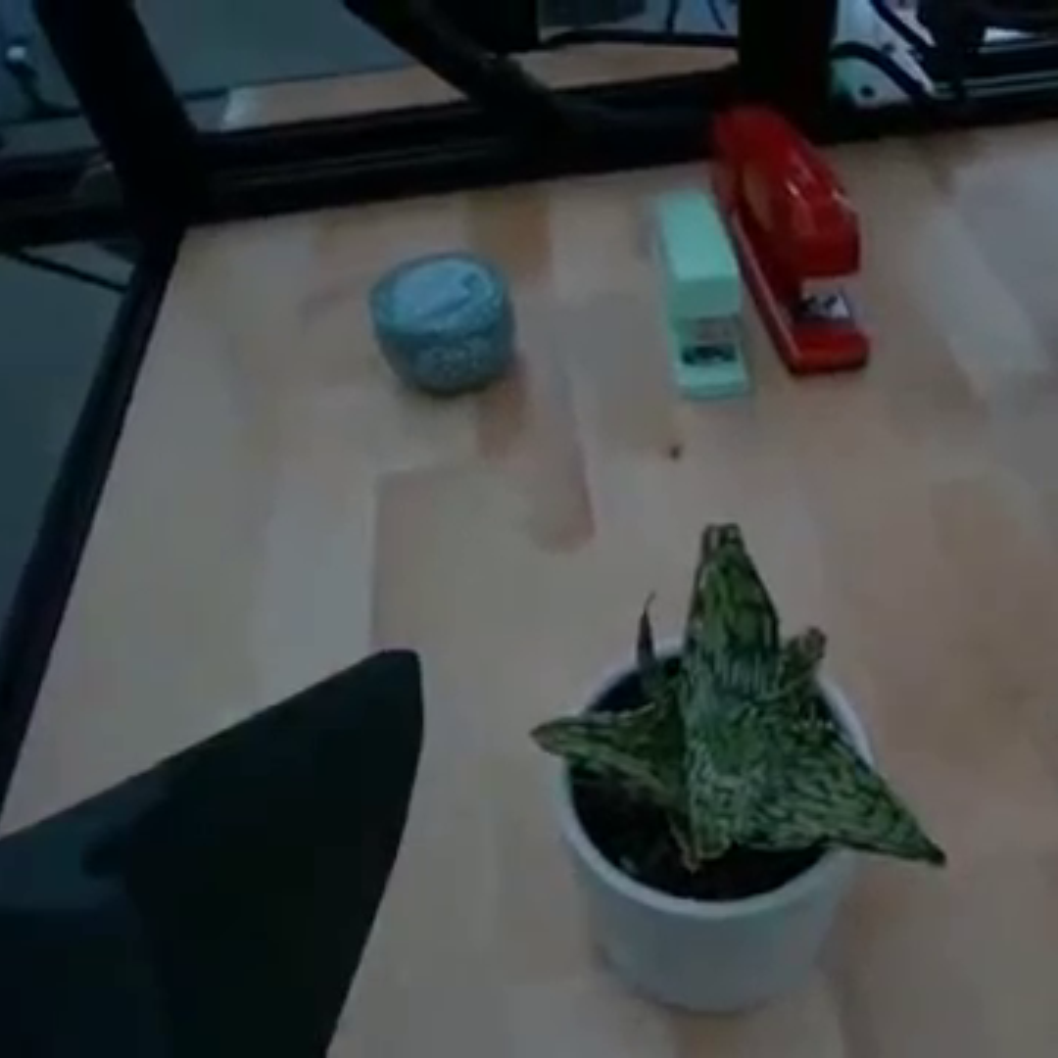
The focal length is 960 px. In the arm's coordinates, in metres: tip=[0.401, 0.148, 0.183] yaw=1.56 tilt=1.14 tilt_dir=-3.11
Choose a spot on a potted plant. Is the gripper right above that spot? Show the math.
Potted plant: at (712, 771)
Spot straight below the gripper: below the picture
Gap right in the picture ≈ -0.004 m
Gap up in the picture ≈ 0.043 m
Picture right, in the arm's axes = (cos(yaw), sin(yaw)) = (cos(1.56), sin(1.56)) = (0.011, 1.000)
Picture up, in the arm's axes = (-sin(yaw), cos(yaw)) = (-1.000, 0.011)
Move = gap right * picture right + gap up * picture up = -0.004 * (0.011, 1.000) + 0.043 * (-1.000, 0.011) = (-0.043, -0.004) m
New position = tip + move = (0.401, 0.148) + (-0.043, -0.004) = (0.358, 0.144) m
Distance to move = sqrt((-0.043)^2 + (-0.004)^2) = 0.043 m
Lined up (within 0.02 m)? 0.043 >= 0.02, so no
